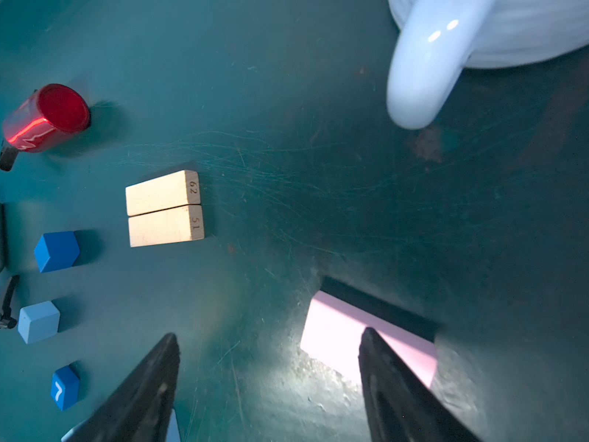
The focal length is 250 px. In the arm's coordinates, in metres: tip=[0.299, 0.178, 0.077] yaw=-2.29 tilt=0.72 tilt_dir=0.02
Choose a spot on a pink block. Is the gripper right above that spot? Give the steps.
Pink block: at (337, 323)
Going straight down, the gripper lands at: (306, 302)
Offset right in the image ≈ 0.017 m
Offset up in the image ≈ -0.008 m
Image right, in the arm's axes = (cos(yaw), sin(yaw)) = (cos(-2.29), sin(-2.29)) = (-0.659, -0.752)
Image up, in the arm's axes = (-sin(yaw), cos(yaw)) = (0.752, -0.659)
Move = offset right × image right + offset up × image up = 0.017 × (-0.659, -0.752) + (-0.008) × (0.752, -0.659) = (-0.017, -0.008) m
Goal = tip + move = (0.299, 0.178) + (-0.017, -0.008) = (0.282, 0.170) m
Length of the move = √((-0.017)² + (-0.008)²) = 0.019 m
Lined up (within 0.02 m)? 0.019 < 0.02, so yes
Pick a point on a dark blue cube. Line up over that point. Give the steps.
Dark blue cube: at (64, 381)
Going straight down, the gripper lands at: (306, 302)
Offset right in the image ≈ -0.291 m
Offset up in the image ≈ -0.132 m
Image right, in the arm's axes = (cos(yaw), sin(yaw)) = (cos(-2.29), sin(-2.29)) = (-0.659, -0.752)
Image up, in the arm's axes = (-sin(yaw), cos(yaw)) = (0.752, -0.659)
Move = offset right × image right + offset up × image up = -0.291 × (-0.659, -0.752) + (-0.132) × (0.752, -0.659) = (0.093, 0.306) m
Goal = tip + move = (0.299, 0.178) + (0.093, 0.306) = (0.392, 0.484) m
Length of the move = √(0.093² + 0.306²) = 0.320 m
Already lined up (within 0.02 m)? 0.320 ≥ 0.02, so no
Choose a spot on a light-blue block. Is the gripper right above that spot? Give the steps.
Light-blue block: at (40, 316)
Going straight down, the gripper lands at: (306, 302)
Offset right in the image ≈ -0.334 m
Offset up in the image ≈ -0.069 m
Image right, in the arm's axes = (cos(yaw), sin(yaw)) = (cos(-2.29), sin(-2.29)) = (-0.659, -0.752)
Image up, in the arm's axes = (-sin(yaw), cos(yaw)) = (0.752, -0.659)
Move = offset right × image right + offset up × image up = -0.334 × (-0.659, -0.752) + (-0.069) × (0.752, -0.659) = (0.168, 0.297) m
Goal = tip + move = (0.299, 0.178) + (0.168, 0.297) = (0.467, 0.475) m
Length of the move = √(0.168² + 0.297²) = 0.341 m
Lined up (within 0.02 m)? 0.341 ≥ 0.02, so no
